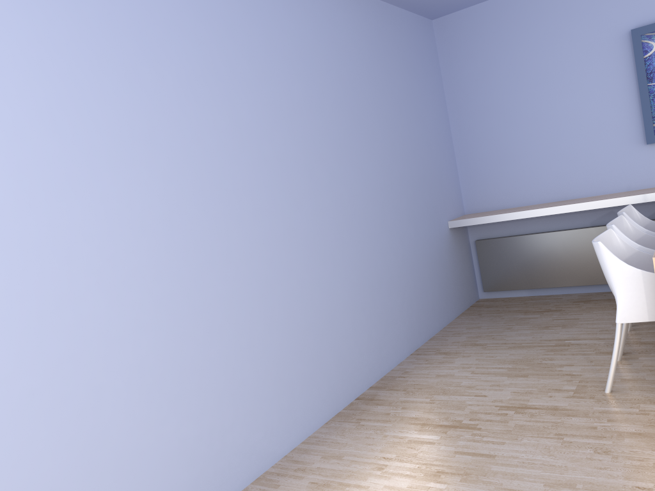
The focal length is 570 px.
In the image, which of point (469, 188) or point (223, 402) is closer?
point (223, 402)

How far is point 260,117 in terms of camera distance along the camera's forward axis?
3.08 meters

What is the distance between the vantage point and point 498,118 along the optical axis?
5.15 metres

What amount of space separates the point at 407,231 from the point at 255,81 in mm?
1848

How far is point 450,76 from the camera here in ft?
17.5

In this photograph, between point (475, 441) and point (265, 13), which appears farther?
point (265, 13)

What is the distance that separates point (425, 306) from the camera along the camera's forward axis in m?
4.53

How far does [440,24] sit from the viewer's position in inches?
208

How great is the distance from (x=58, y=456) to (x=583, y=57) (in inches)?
185

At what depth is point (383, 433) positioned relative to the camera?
2976mm

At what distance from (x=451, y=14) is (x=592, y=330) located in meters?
3.08

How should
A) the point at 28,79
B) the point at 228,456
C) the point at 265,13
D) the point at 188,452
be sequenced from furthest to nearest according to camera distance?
the point at 265,13
the point at 228,456
the point at 188,452
the point at 28,79

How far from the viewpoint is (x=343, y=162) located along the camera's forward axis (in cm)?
373

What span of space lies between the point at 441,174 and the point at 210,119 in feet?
9.30

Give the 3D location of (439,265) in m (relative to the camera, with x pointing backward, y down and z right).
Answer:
(-4.83, 0.17, 0.95)

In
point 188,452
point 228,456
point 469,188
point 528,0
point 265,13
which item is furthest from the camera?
point 469,188

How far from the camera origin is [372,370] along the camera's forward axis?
3752mm

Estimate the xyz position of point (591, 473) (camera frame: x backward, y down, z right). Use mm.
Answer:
(-2259, 908, 1051)

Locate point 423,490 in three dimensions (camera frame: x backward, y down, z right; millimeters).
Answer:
(-2371, 1023, 402)

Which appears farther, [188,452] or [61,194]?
[188,452]

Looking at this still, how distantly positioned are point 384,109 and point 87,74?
8.24 ft

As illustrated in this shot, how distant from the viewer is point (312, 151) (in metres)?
3.45

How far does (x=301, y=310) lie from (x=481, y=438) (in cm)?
115
